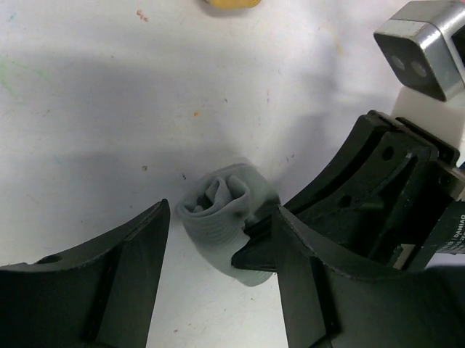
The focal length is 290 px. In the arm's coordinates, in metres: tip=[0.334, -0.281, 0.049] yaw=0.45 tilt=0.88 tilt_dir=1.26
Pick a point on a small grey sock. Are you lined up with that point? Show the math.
Small grey sock: pixel (233, 197)
Where the gripper would land if lowered straight down: (184, 190)
Error right in the picture ≈ 0.027 m
Error up in the picture ≈ -0.006 m
Picture right, in the arm's axes = (cos(yaw), sin(yaw)) = (cos(0.45), sin(0.45)) = (0.900, 0.435)
Picture up, in the arm's axes = (-sin(yaw), cos(yaw)) = (-0.435, 0.900)
Move = error right × picture right + error up × picture up = 0.027 × (0.900, 0.435) + (-0.006) × (-0.435, 0.900) = (0.027, 0.006) m
Target = tip + move = (0.334, -0.281) + (0.027, 0.006) = (0.361, -0.275) m
Length of the move = √(0.027² + 0.006²) = 0.028 m
Lined up (within 0.02 m)? 0.028 ≥ 0.02, so no
